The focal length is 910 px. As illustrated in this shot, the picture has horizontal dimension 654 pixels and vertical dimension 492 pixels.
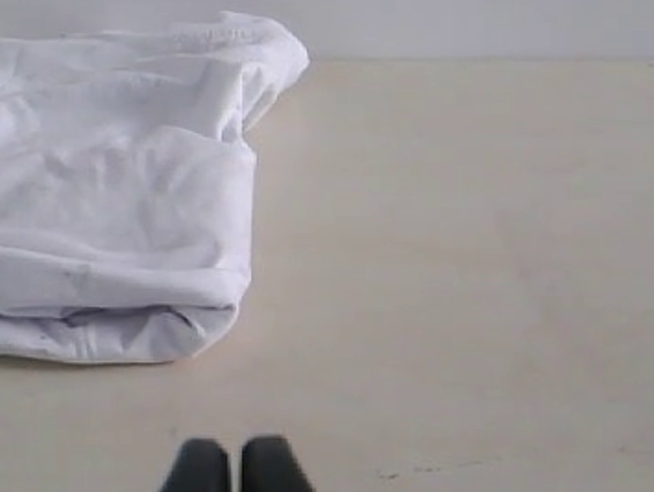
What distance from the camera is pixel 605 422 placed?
0.38m

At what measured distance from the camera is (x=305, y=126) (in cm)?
59.0

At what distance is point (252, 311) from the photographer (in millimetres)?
430

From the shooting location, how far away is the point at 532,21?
0.66 m

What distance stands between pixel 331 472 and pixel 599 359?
13.7 centimetres

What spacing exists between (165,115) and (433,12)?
0.24 meters

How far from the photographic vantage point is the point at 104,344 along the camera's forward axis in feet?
1.28

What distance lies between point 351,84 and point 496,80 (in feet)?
0.33

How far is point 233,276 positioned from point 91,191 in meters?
0.10

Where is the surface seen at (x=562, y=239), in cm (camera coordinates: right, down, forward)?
(12.2, -0.3, 49.1)

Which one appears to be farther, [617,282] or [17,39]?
[17,39]

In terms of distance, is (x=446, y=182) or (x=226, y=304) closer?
(x=226, y=304)

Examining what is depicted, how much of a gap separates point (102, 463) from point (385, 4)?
410 millimetres

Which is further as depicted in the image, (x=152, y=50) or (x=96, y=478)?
(x=152, y=50)

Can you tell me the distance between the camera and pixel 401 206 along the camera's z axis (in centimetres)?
51.3

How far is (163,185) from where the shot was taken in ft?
1.46

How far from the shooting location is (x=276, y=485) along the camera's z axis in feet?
0.33

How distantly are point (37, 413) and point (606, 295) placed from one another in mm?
271

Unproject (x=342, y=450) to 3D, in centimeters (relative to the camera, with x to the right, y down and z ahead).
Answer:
(0.6, 8.1, 36.1)

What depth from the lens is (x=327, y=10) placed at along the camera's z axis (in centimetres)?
64.8

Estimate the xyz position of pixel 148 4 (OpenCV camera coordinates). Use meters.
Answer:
(-0.127, -0.172, 0.643)
